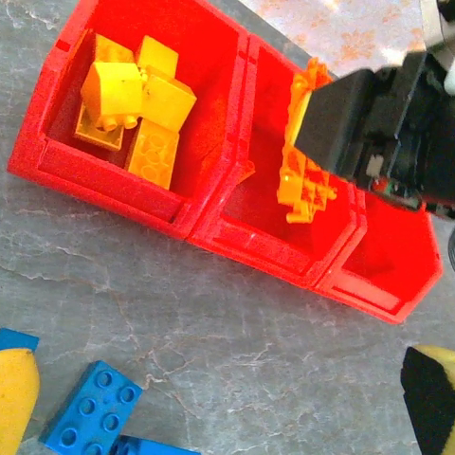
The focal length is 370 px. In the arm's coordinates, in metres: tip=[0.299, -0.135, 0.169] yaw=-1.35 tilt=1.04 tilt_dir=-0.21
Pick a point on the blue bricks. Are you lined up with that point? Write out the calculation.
Blue bricks: pixel (95, 410)
Going straight down, the gripper lands at: (59, 389)
Error right in the picture ≈ 0.015 m
Error up in the picture ≈ -0.011 m
Picture right, in the arm's axes = (cos(yaw), sin(yaw)) = (cos(-1.35), sin(-1.35)) = (0.219, -0.976)
Picture up, in the arm's axes = (-sin(yaw), cos(yaw)) = (0.976, 0.219)
Move = error right × picture right + error up × picture up = 0.015 × (0.219, -0.976) + (-0.011) × (0.976, 0.219) = (-0.007, -0.017) m
Goal = tip + move = (0.299, -0.135) + (-0.007, -0.017) = (0.292, -0.152) m
Distance to move = √((-0.007)² + (-0.017)²) = 0.018 m
Lined up (within 0.02 m)? 0.018 < 0.02, so yes
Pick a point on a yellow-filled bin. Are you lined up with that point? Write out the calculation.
Yellow-filled bin: pixel (47, 159)
Going straight down, the gripper lands at: (59, 389)
Error right in the picture ≈ -0.037 m
Error up in the picture ≈ 0.120 m
Picture right, in the arm's axes = (cos(yaw), sin(yaw)) = (cos(-1.35), sin(-1.35)) = (0.219, -0.976)
Picture up, in the arm's axes = (-sin(yaw), cos(yaw)) = (0.976, 0.219)
Move = error right × picture right + error up × picture up = -0.037 × (0.219, -0.976) + 0.120 × (0.976, 0.219) = (0.109, 0.062) m
Goal = tip + move = (0.299, -0.135) + (0.109, 0.062) = (0.408, -0.073) m
Distance to move = √(0.109² + 0.062²) = 0.125 m
Lined up (within 0.02 m)? 0.125 ≥ 0.02, so no
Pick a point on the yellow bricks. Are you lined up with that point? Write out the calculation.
Yellow bricks: pixel (136, 105)
Going straight down, the gripper lands at: (59, 389)
Error right in the picture ≈ 0.009 m
Error up in the picture ≈ 0.179 m
Picture right, in the arm's axes = (cos(yaw), sin(yaw)) = (cos(-1.35), sin(-1.35)) = (0.219, -0.976)
Picture up, in the arm's axes = (-sin(yaw), cos(yaw)) = (0.976, 0.219)
Move = error right × picture right + error up × picture up = 0.009 × (0.219, -0.976) + 0.179 × (0.976, 0.219) = (0.177, 0.030) m
Goal = tip + move = (0.299, -0.135) + (0.177, 0.030) = (0.476, -0.105) m
Distance to move = √(0.177² + 0.030²) = 0.180 m
Lined up (within 0.02 m)? 0.180 ≥ 0.02, so no
